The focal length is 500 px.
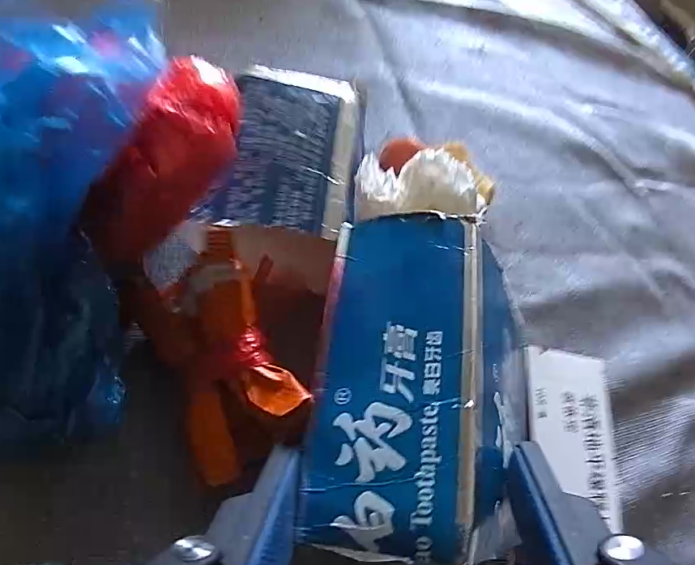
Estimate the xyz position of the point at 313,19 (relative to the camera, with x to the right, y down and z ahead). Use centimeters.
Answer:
(-2.4, -16.4, 27.9)

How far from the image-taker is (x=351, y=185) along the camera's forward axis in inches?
6.43

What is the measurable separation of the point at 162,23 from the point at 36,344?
0.727 ft

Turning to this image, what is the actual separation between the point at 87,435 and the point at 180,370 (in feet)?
0.13

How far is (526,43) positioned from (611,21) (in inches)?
8.16

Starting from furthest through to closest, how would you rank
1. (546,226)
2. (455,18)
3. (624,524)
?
1. (455,18)
2. (546,226)
3. (624,524)

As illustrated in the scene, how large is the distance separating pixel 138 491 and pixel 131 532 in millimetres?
13

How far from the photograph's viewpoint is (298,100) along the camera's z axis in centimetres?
17.0

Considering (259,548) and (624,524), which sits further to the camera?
(624,524)

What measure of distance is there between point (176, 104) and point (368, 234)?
2.37 inches

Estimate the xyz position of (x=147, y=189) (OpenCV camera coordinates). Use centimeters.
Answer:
(-4.8, -2.3, 11.1)

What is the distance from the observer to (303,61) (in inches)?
9.94

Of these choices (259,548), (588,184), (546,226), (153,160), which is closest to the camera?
(259,548)

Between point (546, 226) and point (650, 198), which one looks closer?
point (546, 226)

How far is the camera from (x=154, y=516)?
0.13 metres

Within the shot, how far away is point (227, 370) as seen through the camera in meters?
0.13

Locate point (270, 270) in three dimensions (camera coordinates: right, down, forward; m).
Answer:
(-0.025, -0.004, 0.158)

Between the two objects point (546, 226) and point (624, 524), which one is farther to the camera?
point (546, 226)

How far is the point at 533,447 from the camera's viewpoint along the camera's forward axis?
0.10m

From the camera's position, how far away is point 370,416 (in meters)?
0.11

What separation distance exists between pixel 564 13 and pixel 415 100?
273mm

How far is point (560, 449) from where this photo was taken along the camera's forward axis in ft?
0.48

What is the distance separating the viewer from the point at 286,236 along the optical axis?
0.503 feet
